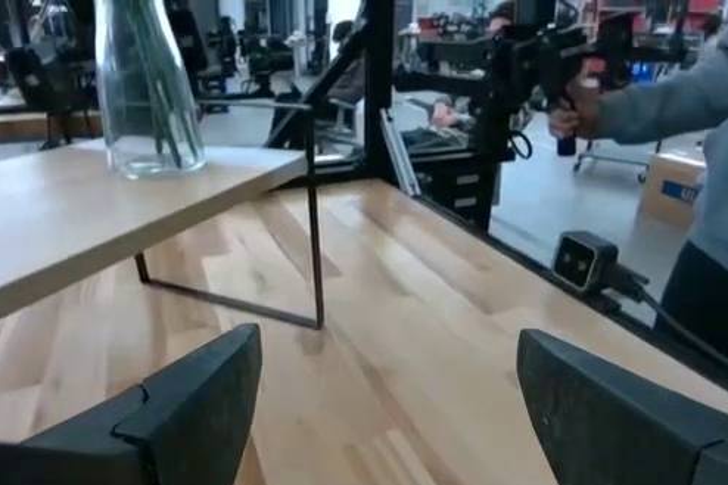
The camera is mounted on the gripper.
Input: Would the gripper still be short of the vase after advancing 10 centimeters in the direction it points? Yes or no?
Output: Yes
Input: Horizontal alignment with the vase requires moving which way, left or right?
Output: left
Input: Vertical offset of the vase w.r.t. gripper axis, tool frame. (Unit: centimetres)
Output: 5.6 up
